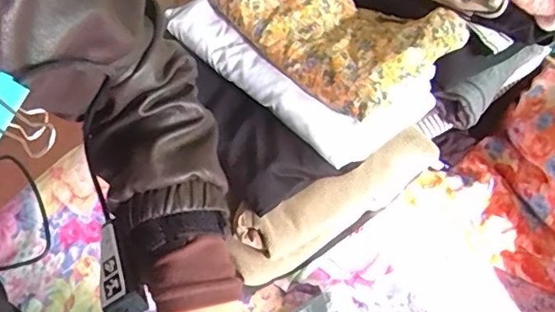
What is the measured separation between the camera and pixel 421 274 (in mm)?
585

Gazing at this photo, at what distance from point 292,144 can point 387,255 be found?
0.192 m

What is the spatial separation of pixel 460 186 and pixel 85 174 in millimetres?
450

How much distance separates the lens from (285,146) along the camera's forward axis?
49.6 cm

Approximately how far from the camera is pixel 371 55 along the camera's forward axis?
1.606ft

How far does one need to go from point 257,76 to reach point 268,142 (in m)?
0.072

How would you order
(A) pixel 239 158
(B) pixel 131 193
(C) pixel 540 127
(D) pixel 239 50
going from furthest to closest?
1. (C) pixel 540 127
2. (D) pixel 239 50
3. (A) pixel 239 158
4. (B) pixel 131 193

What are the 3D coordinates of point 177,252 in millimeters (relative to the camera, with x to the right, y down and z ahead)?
(-68, 65, 343)

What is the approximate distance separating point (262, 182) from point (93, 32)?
0.796ft

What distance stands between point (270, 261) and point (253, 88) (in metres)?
0.172

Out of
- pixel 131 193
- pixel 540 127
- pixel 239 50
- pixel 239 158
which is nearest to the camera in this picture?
pixel 131 193

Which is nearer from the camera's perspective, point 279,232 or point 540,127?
point 279,232

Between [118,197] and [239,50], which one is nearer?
[118,197]

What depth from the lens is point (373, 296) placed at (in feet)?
1.852

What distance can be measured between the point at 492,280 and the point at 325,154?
0.265 m

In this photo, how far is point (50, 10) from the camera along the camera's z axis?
23.2cm

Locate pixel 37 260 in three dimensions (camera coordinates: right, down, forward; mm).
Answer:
(-258, 112, 535)

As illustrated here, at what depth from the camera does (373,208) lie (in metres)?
0.587

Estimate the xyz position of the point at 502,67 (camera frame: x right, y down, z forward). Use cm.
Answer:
(24.8, -9.9, 58.3)

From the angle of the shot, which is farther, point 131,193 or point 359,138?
point 359,138

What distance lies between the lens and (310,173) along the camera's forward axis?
0.491 m

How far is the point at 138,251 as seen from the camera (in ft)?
1.205

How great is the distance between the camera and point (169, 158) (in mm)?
365
